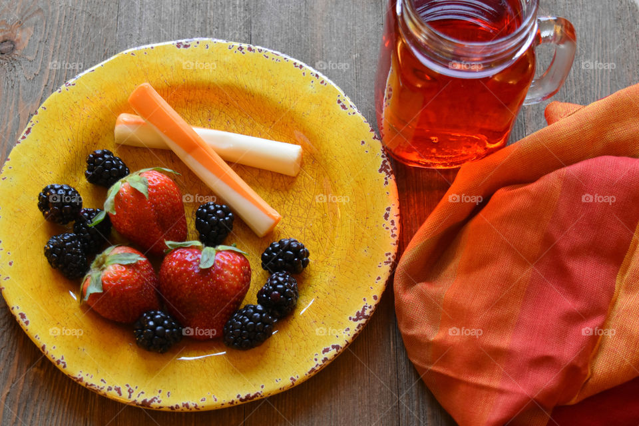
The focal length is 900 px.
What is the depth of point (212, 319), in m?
0.51
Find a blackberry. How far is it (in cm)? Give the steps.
Location: (248, 327)
Edges: (224, 342), (270, 314)
Size in the image = sqrt((270 - 224)^2 + (342 - 314)^2) = 54 px
True size: about 3.0 cm
Distance = focal length * true size / size in the image = 900 * 3.0 / 54 = 50.0 cm
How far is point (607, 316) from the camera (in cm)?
50.4
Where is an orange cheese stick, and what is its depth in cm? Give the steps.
Location: (203, 160)
Edges: (134, 90), (272, 229)
Size in the image = sqrt((272 - 134)^2 + (229 - 90)^2) = 196 px
True size: about 11.9 cm
Distance = focal length * true size / size in the image = 900 * 11.9 / 196 = 54.6 cm
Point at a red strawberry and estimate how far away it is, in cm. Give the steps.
Location: (204, 285)
Edges: (202, 339), (205, 247)
Size in the image = sqrt((205 - 202)^2 + (339 - 247)^2) = 92 px
True size: about 5.2 cm
Distance = focal length * true size / size in the image = 900 * 5.2 / 92 = 50.9 cm
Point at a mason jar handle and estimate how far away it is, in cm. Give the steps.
Location: (559, 60)
Edges: (543, 100), (562, 18)
Size in the image = sqrt((562 - 543)^2 + (100 - 18)^2) = 84 px
True size: about 4.8 cm
Distance = focal length * true size / size in the image = 900 * 4.8 / 84 = 51.4 cm
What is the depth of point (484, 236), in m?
0.53
